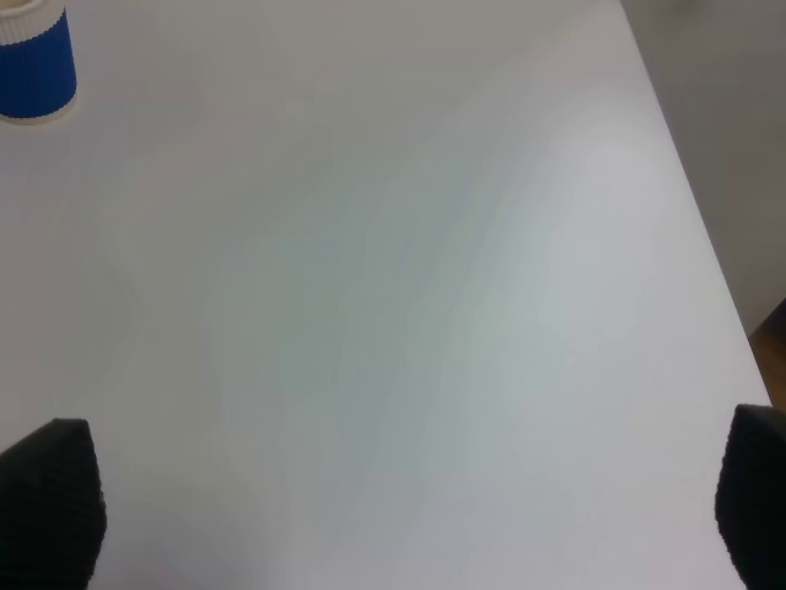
In the image seen by the wrist camera, must the arm shift upward or downward to aim at the blue ribbed cup at pixel (36, 63)?
(A) down (B) up
B
If you want to line up with the blue ribbed cup at pixel (36, 63), is it a left or a right move?
(A) left (B) right
A
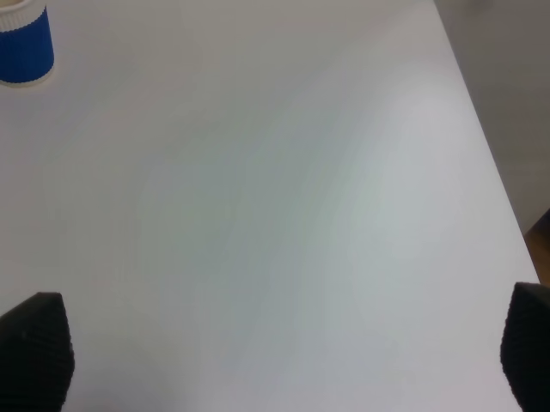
In the image seen by the wrist camera, must the arm shift upward or downward to aim at the blue-banded cup at pixel (23, 46)?
(A) down (B) up
B
If you want to line up with the blue-banded cup at pixel (23, 46), is it a left or a right move?
(A) left (B) right
A
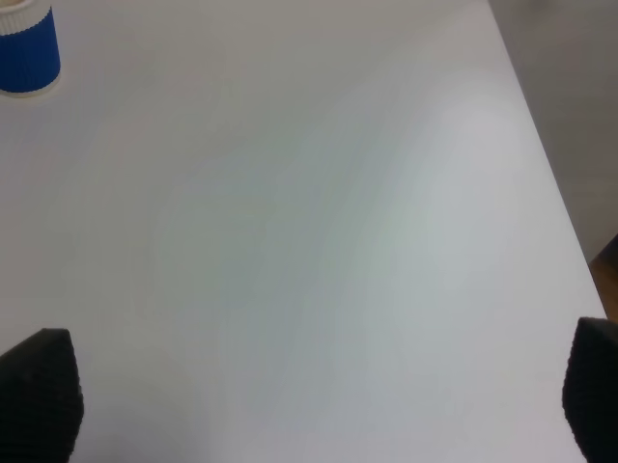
In the image seen by the wrist camera, must the arm shift upward or downward to aim at the blue-banded cup at pixel (24, 48)?
(A) down (B) up
B
If you want to line up with the blue-banded cup at pixel (24, 48), is it a left or a right move?
(A) left (B) right
A
